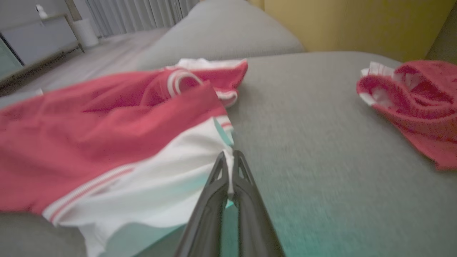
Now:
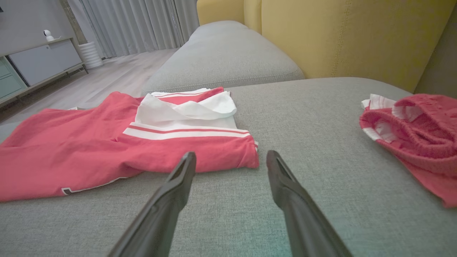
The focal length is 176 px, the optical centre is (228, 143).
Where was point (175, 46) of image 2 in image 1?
[174, 24]
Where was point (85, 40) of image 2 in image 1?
[80, 17]
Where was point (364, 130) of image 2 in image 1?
[360, 95]
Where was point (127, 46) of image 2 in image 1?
[124, 24]
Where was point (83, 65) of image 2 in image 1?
[78, 43]
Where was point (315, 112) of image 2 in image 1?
[313, 82]
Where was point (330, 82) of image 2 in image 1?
[330, 55]
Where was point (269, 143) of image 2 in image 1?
[262, 109]
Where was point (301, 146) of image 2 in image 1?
[294, 112]
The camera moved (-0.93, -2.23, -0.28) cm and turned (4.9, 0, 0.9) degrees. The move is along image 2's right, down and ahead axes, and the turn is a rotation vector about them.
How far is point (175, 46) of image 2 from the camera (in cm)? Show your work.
In image 1: (174, 24)
Lens distortion: small
Without the rotation = (174, 24) rotated by (-4.9, 0, -0.9) degrees = (175, 46)
Disparity in x = 175 - 175 = 0 px, too small to triangulate
Estimated depth ≈ 326.6 cm
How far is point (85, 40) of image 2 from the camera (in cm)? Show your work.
In image 1: (80, 17)
Lens distortion: too large to triangulate
Estimated depth ≈ 261.8 cm
